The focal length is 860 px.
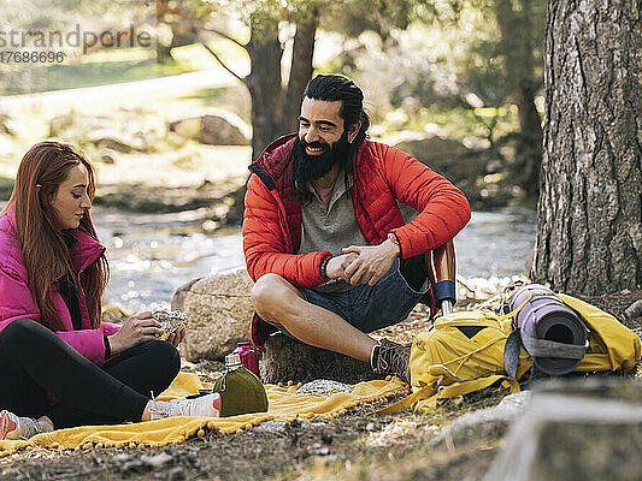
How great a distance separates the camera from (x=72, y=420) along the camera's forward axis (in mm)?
3145

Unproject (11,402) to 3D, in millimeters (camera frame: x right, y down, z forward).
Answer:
(-1098, 575, 3060)

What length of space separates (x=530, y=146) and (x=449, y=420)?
1000 cm

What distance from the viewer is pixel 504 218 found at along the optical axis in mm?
11074

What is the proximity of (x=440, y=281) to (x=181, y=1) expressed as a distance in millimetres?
10335

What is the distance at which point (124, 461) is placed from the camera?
2.64 meters

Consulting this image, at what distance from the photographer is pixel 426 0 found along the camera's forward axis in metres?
9.67

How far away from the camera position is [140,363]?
3.25 m

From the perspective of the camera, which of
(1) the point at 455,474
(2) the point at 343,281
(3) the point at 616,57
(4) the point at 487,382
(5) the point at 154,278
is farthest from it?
(5) the point at 154,278

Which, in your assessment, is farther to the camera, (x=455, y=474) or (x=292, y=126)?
(x=292, y=126)

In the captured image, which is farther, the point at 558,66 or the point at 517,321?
the point at 558,66

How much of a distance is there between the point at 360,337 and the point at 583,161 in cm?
175

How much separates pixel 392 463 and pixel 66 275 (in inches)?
67.7

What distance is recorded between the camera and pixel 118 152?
16.6 metres

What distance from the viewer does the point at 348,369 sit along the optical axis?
3.99 m

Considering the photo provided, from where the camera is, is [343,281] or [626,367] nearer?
[626,367]

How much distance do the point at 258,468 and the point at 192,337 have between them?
2.54 meters

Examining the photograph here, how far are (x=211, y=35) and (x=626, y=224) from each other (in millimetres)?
23834

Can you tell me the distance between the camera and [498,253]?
8.87 meters

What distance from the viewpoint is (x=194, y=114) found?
18367 millimetres

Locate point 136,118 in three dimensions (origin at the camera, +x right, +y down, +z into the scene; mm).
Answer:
(-3855, -2558, 17998)

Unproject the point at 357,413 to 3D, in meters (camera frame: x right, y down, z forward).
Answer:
(0.13, 0.64, 3.18)

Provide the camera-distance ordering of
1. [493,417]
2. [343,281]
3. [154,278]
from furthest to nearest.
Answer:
[154,278], [343,281], [493,417]
